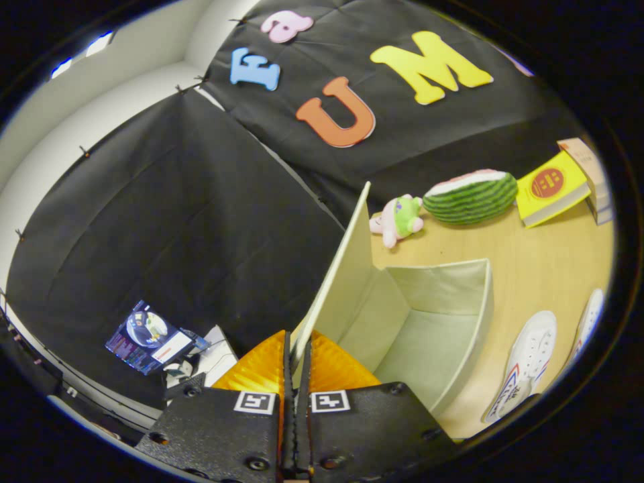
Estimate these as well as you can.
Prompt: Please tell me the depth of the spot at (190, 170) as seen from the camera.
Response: 30.6 in

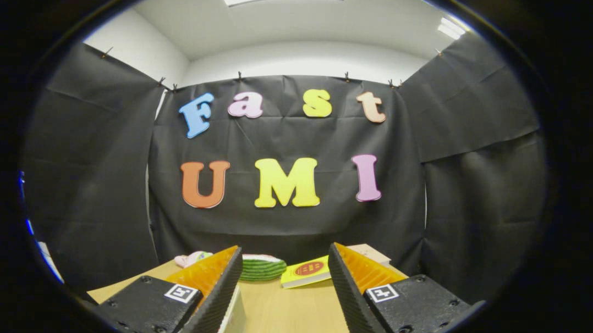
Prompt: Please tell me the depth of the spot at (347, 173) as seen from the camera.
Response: 38.0 in

